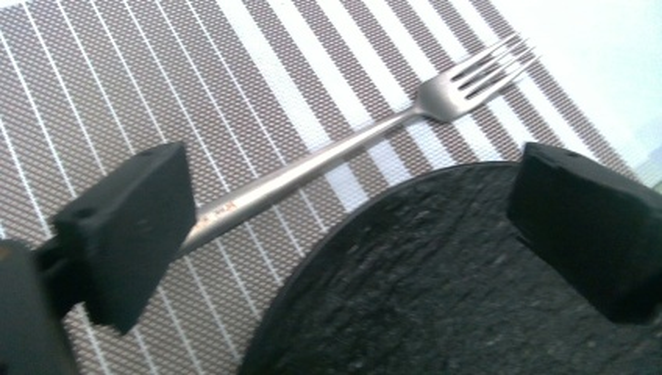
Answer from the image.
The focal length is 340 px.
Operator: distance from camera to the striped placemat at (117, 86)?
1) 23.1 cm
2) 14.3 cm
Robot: 2
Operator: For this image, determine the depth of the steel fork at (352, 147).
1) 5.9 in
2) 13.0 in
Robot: 1
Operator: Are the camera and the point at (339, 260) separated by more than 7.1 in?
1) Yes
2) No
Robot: 2
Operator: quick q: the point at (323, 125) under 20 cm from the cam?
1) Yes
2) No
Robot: 1
